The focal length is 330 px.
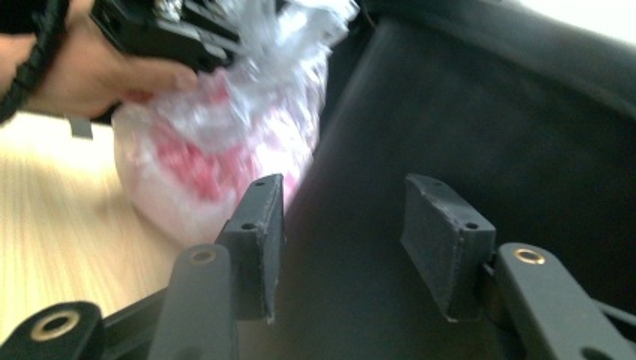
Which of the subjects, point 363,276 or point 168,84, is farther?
point 168,84

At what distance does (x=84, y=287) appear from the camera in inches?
9.59

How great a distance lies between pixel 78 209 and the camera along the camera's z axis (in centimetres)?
29.8

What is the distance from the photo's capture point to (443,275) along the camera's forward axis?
0.078 m

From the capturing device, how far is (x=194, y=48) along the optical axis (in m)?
0.214

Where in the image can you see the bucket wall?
[464,119]

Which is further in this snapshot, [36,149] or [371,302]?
[36,149]

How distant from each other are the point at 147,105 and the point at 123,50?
5.0 cm

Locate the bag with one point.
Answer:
[195, 150]

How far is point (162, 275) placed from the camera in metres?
0.286

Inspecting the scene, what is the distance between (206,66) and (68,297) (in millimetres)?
192

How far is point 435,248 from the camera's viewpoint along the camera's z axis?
0.082 meters

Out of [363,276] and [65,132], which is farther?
[65,132]

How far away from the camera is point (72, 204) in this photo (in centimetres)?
29.8

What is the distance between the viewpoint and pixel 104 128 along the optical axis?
0.419 metres

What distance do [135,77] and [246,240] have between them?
20.1 cm

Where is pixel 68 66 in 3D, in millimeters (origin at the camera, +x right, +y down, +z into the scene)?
(-163, -74, 211)

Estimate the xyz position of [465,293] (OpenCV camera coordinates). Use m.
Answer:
(0.034, 0.026, 0.074)

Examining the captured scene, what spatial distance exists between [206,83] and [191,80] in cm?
1.3
